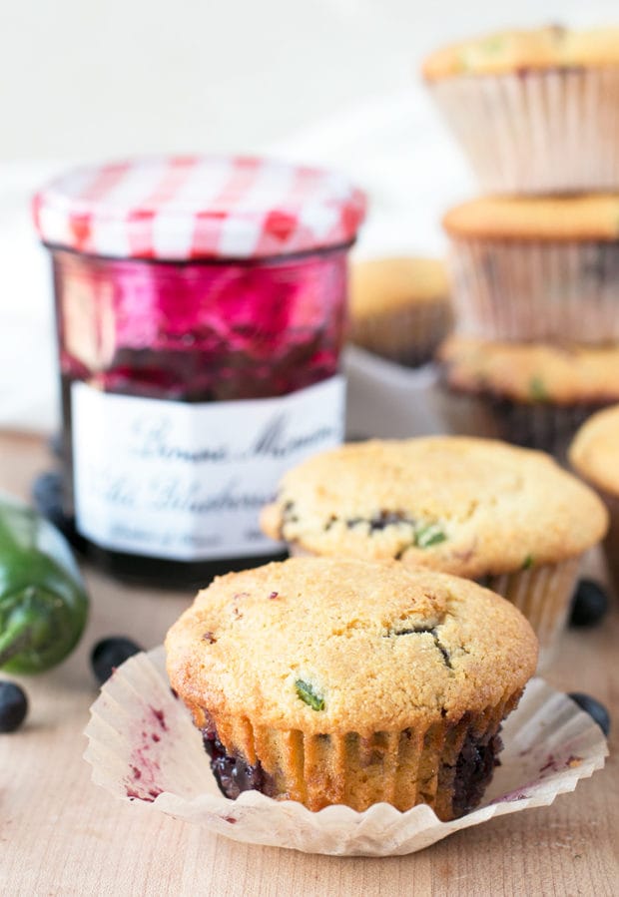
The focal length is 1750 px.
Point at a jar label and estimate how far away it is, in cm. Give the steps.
Pixel: (191, 467)
Edges: (75, 493), (342, 435)
Span in pixels = √((342 − 75)² + (493 − 435)²) = 273 px
Real span ≈ 7.0 cm
Depth = focal length × real span ÷ span in pixels = 1750 × 7.0 ÷ 273 = 44.9 cm
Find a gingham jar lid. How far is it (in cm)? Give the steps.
Pixel: (199, 208)
Edges: (34, 211), (363, 208)
Span in pixels = √((363 − 34)² + (211 − 208)²) = 329 px
Real span ≈ 8.1 cm
Depth = focal length × real span ÷ span in pixels = 1750 × 8.1 ÷ 329 = 43.1 cm
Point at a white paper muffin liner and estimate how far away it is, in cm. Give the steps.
Pixel: (189, 787)
Edges: (85, 755), (600, 767)
Span in pixels = √((600 − 85)² + (767 − 755)²) = 515 px
Real span ≈ 10.5 cm
Depth = focal length × real span ÷ span in pixels = 1750 × 10.5 ÷ 515 = 35.7 cm
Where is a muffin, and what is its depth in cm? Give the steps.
Pixel: (351, 683)
Edges: (169, 669), (519, 695)
Span in pixels = √((519 − 169)² + (695 − 669)²) = 351 px
Real span ≈ 6.9 cm
Depth = focal length × real span ÷ span in pixels = 1750 × 6.9 ÷ 351 = 34.4 cm
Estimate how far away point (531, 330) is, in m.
0.535
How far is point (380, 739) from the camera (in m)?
0.338
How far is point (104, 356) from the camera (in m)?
0.438
